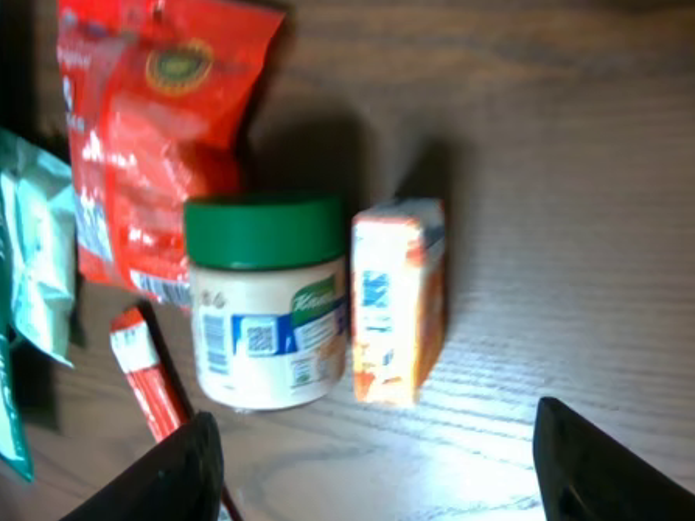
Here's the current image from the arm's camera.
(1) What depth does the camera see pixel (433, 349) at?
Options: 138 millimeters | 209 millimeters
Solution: 209 millimeters
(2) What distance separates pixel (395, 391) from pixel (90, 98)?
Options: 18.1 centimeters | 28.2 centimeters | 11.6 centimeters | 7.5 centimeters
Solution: 18.1 centimeters
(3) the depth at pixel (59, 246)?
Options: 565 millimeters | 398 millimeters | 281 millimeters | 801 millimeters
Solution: 281 millimeters
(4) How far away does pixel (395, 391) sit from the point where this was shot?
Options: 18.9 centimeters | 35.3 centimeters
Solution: 18.9 centimeters
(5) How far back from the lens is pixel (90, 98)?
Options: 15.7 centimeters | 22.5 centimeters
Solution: 22.5 centimeters
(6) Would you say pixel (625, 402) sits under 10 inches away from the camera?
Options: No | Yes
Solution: Yes
